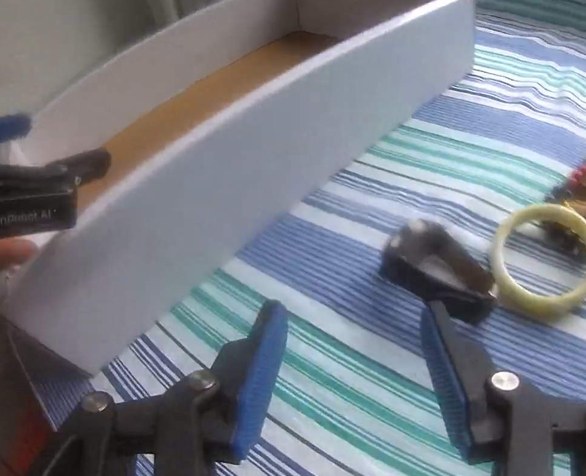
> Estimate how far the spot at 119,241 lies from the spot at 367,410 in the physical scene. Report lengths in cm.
16.2 centimeters
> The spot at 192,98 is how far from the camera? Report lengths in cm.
43.7 centimeters
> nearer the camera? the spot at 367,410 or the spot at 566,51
the spot at 367,410
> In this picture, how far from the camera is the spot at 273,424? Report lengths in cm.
18.8 centimeters
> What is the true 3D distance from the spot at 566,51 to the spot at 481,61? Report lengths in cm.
14.7 centimeters
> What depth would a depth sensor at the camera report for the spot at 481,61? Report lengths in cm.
36.5 centimeters
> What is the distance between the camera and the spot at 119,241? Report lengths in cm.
19.3 centimeters
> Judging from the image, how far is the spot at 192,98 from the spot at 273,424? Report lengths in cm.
39.1 centimeters
